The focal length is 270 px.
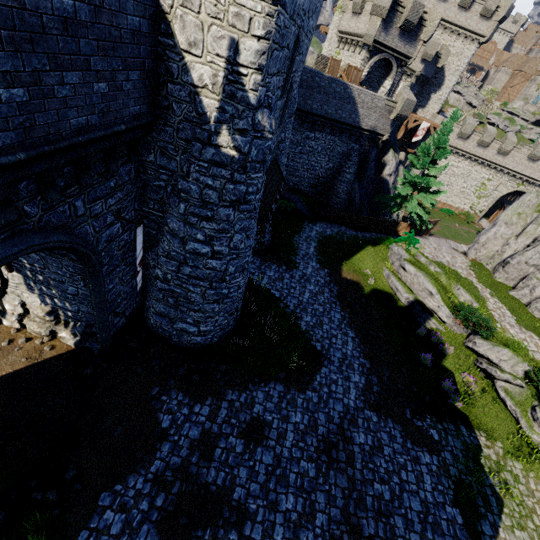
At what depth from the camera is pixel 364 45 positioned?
23641 mm

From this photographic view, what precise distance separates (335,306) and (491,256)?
16.5m

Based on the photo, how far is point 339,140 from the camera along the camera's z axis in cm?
2425

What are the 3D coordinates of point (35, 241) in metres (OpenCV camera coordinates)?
(-4.89, -0.59, 5.64)

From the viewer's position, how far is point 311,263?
19.8 metres

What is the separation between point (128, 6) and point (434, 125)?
144 ft

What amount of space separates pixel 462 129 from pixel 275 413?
43.4 meters

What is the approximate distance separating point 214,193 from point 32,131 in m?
4.55

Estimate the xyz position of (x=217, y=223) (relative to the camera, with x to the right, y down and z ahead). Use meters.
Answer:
(-1.76, -1.56, 9.00)

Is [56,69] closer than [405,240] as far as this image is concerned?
Yes

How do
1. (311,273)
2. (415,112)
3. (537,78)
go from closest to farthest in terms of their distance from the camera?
(311,273) < (415,112) < (537,78)

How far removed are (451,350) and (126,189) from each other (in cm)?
1840

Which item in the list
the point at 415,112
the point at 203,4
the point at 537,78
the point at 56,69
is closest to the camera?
the point at 56,69

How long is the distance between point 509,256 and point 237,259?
23174mm

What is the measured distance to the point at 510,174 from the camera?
3875cm

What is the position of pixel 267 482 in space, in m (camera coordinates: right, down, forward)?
(-0.10, 7.23, 9.20)

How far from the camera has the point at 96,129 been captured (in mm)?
5777

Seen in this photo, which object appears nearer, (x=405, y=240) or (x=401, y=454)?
(x=401, y=454)

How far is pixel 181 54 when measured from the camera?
676cm

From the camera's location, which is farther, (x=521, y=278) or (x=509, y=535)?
(x=521, y=278)

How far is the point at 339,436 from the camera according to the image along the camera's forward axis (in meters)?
11.0

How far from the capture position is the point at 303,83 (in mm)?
19688

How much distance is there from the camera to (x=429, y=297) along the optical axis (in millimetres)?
17656
